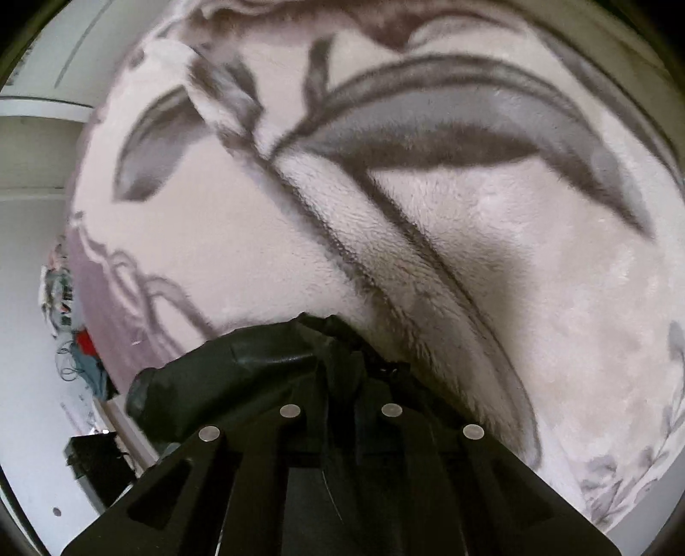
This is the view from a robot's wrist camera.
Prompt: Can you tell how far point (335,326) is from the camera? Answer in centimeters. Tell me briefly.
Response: Point (335,326) appears at a camera distance of 10.7 centimeters.

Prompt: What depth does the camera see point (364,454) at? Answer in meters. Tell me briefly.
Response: Measured from the camera, point (364,454) is 0.065 meters away.

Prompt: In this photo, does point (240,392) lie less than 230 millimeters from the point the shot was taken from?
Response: Yep.

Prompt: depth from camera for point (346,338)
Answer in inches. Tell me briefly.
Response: From where the picture was taken, point (346,338) is about 4.2 inches away.

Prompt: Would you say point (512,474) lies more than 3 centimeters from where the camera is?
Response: Yep.

